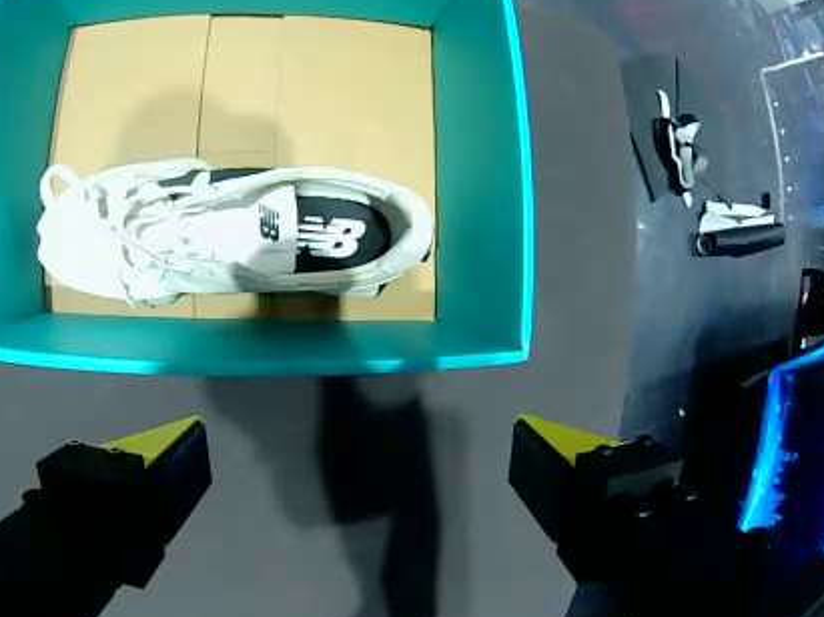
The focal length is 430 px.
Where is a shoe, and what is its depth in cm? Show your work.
Pixel: (147, 233)
Opposite edges: (235, 171), (235, 291)
Apparent span = 291 - 171 = 120 px
Actual span: about 7.3 cm
Depth = focal length * actual span / apparent span = 430 * 7.3 / 120 = 26.2 cm
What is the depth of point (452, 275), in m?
0.348
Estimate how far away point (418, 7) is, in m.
0.326
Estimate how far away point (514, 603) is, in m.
0.431
